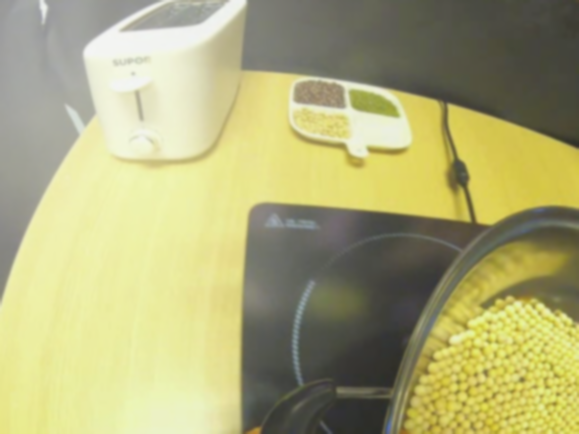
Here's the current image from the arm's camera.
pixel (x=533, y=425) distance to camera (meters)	0.160
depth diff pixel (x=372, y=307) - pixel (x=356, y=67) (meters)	-0.248
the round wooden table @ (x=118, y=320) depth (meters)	0.201
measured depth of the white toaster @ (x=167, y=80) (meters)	0.211
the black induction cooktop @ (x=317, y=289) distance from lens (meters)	0.215
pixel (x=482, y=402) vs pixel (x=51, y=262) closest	pixel (x=482, y=402)
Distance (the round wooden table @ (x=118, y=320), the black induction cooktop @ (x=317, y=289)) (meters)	0.132
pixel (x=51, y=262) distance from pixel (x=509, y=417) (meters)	0.354
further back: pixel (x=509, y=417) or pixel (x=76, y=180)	pixel (x=76, y=180)
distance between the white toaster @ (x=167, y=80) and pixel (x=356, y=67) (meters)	0.330
